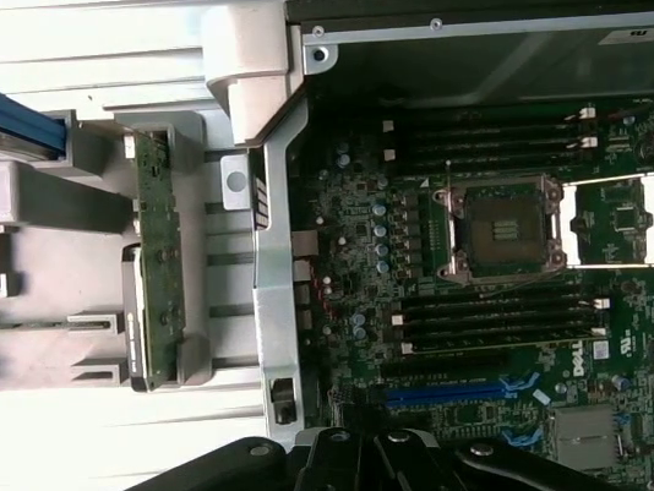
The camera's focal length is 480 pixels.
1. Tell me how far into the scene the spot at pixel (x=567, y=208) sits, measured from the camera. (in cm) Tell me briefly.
From the lens, the spot at pixel (x=567, y=208) is about 34 centimetres away.
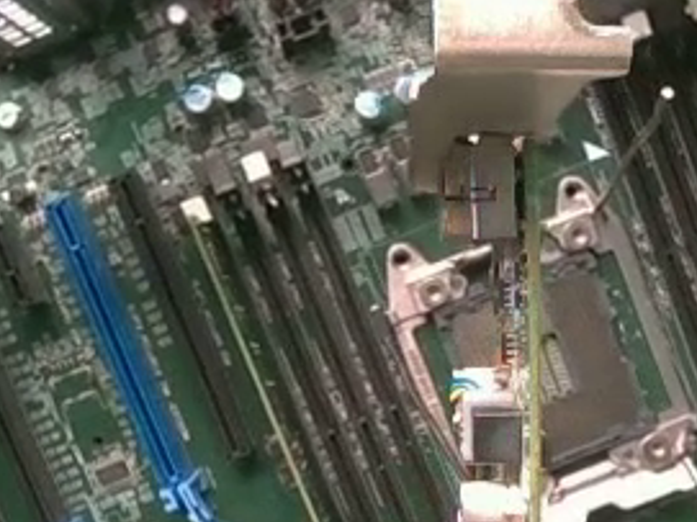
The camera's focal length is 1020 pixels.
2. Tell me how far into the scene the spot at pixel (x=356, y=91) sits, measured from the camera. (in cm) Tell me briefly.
From the lens, the spot at pixel (x=356, y=91) is about 31 centimetres away.
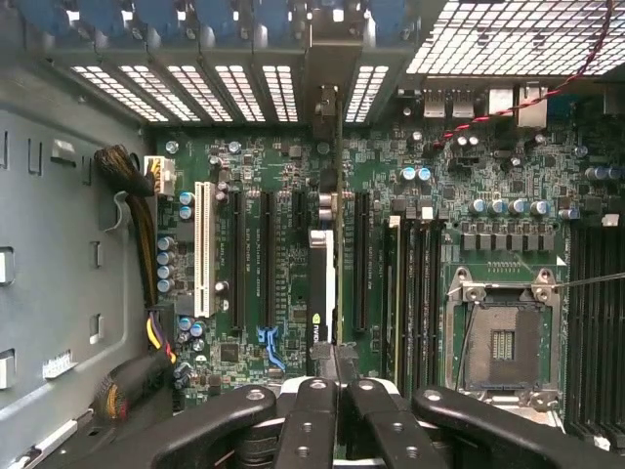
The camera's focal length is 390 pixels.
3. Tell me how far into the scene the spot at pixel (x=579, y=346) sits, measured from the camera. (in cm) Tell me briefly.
From the lens, the spot at pixel (x=579, y=346) is about 25 centimetres away.
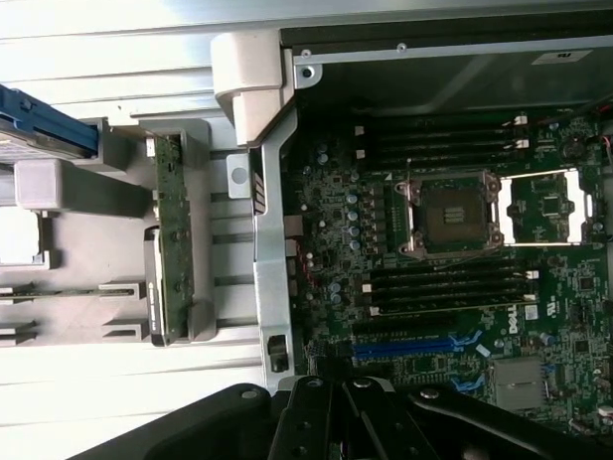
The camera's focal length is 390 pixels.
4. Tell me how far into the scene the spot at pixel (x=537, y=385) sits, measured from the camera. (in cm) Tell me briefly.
From the lens, the spot at pixel (x=537, y=385) is about 35 centimetres away.
